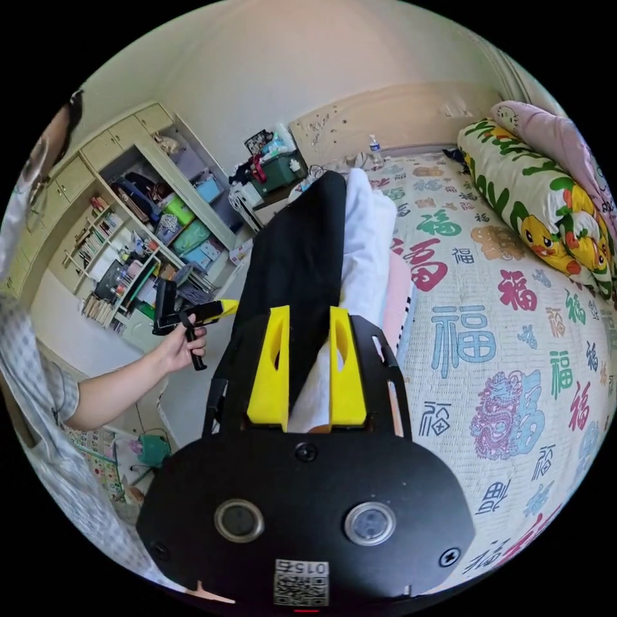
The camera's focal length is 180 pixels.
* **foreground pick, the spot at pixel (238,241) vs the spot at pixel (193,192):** the spot at pixel (193,192)
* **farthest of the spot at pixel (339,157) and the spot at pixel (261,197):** the spot at pixel (261,197)
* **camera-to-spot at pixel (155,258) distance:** 2.2 m
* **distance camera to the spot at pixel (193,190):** 2.3 m
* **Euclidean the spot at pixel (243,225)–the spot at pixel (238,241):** 0.4 m
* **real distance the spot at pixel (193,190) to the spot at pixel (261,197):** 1.3 m
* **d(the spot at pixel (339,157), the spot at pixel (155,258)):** 3.0 m
